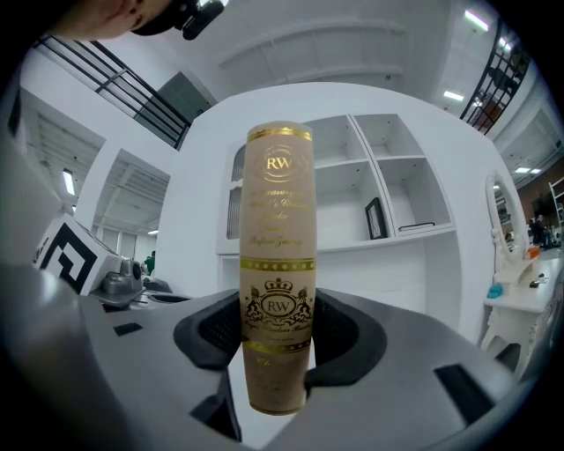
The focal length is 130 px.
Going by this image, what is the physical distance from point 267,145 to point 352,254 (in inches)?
25.43

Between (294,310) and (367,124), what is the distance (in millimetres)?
874

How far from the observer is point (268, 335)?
0.07 metres

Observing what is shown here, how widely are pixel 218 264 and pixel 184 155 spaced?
76.05 inches

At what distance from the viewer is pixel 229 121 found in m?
1.42

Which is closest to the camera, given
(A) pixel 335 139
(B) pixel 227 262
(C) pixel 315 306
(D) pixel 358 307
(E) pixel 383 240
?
(D) pixel 358 307

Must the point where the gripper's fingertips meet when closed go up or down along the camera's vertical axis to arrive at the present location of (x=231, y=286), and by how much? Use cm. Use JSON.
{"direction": "down", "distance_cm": 22.2}

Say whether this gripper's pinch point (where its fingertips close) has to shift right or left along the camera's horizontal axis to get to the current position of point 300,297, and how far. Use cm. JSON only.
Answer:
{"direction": "right", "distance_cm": 1.8}

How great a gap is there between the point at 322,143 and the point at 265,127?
0.79 m

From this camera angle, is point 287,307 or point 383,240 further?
point 383,240

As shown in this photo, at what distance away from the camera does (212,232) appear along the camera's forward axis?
94.0cm

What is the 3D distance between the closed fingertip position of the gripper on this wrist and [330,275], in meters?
0.58

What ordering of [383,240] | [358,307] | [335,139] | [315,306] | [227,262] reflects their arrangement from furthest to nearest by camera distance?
[335,139] > [227,262] > [383,240] > [315,306] > [358,307]

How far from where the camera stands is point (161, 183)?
153.6 centimetres

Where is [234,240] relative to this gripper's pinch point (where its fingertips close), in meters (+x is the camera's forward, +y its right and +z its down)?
(0.423, -0.186, 0.019)

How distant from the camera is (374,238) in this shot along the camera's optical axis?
0.45 meters

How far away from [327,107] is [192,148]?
1784 millimetres

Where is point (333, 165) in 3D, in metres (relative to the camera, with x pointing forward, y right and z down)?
(0.483, 0.206, -0.231)

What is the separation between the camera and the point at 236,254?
0.52m

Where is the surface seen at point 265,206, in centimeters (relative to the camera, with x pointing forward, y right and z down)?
(8.1, -1.0, -1.0)

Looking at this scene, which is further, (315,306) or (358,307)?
(315,306)

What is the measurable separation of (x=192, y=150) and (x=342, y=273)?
2195 millimetres

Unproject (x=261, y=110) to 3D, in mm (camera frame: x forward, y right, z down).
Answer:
(1261, -235, -1309)

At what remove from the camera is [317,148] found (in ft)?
2.46

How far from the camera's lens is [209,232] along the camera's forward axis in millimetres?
957

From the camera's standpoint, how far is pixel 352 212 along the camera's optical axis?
0.64 meters

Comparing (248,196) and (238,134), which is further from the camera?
(238,134)
